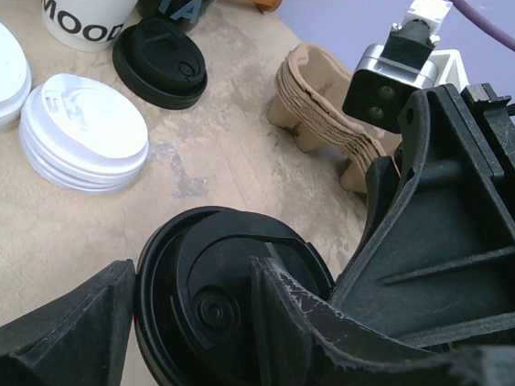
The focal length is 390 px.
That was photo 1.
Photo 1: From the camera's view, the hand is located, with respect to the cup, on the right.
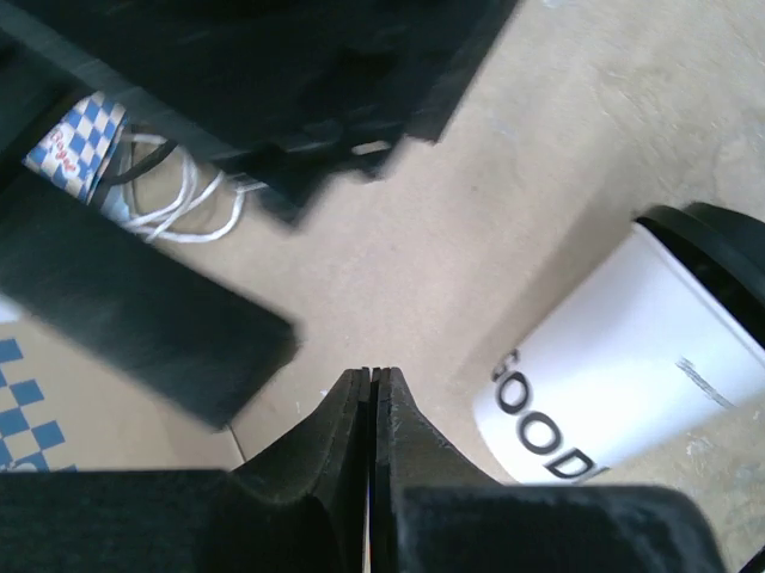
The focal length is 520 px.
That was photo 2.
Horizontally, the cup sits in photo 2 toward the right.
